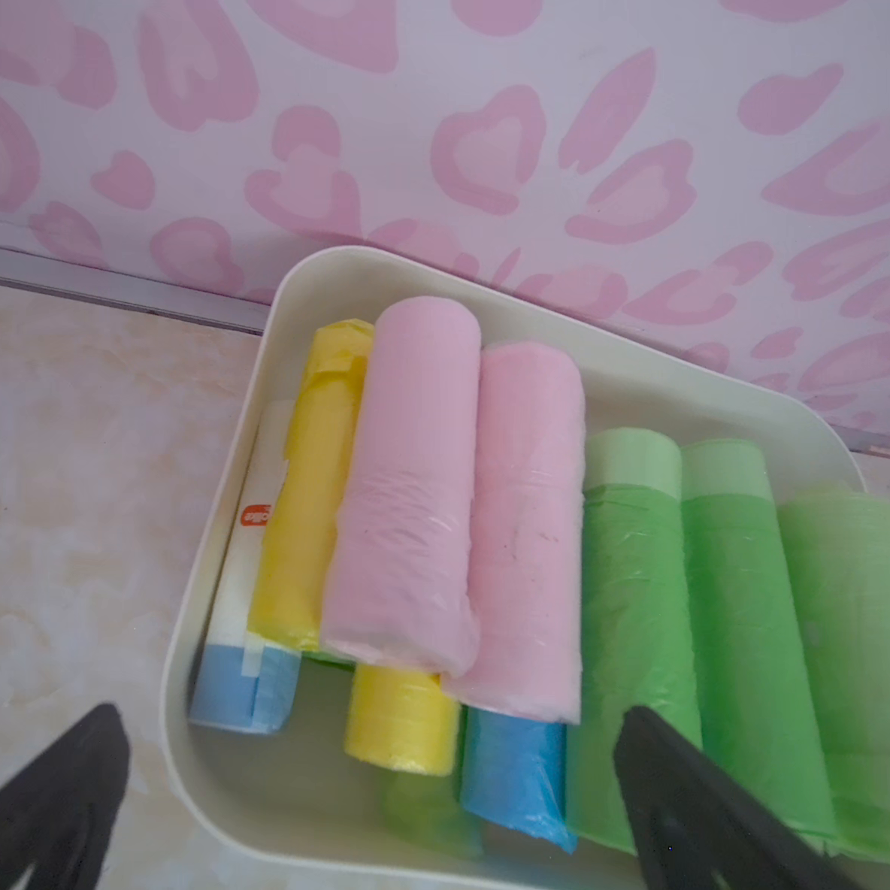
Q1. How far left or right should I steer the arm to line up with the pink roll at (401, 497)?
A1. right: 1.0 cm

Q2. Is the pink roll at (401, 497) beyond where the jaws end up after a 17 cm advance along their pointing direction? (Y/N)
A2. N

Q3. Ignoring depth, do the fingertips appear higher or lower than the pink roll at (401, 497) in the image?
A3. lower

